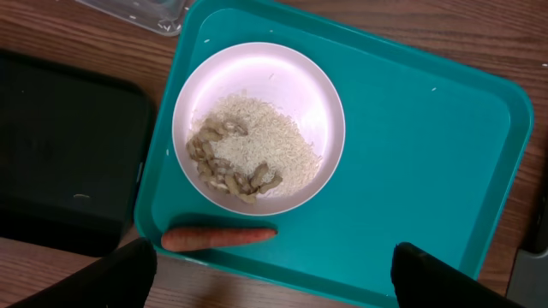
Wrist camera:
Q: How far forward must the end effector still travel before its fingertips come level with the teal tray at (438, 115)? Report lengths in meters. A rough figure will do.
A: Looks like 0.24m.
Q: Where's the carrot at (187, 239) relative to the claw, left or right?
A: Pretty sure it's left.
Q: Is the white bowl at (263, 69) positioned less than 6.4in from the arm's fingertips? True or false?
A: false
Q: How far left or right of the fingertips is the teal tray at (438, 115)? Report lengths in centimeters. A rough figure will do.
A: 19cm to the right, roughly.
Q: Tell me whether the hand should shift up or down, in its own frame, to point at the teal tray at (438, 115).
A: You'd move down.
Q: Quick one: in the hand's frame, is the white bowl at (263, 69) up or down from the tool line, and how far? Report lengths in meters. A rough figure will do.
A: Move the gripper 0.02m up.
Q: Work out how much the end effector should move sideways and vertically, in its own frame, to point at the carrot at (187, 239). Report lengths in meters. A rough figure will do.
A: Go 0.09m to the left and 0.14m down.
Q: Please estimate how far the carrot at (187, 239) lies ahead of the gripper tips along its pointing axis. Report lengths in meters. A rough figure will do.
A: About 0.16m along the axis.
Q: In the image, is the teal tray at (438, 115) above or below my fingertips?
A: The teal tray at (438, 115) appears above the fingertips in the image.
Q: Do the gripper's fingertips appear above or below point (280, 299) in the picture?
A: In the picture, the gripper's fingertips are above point (280, 299).
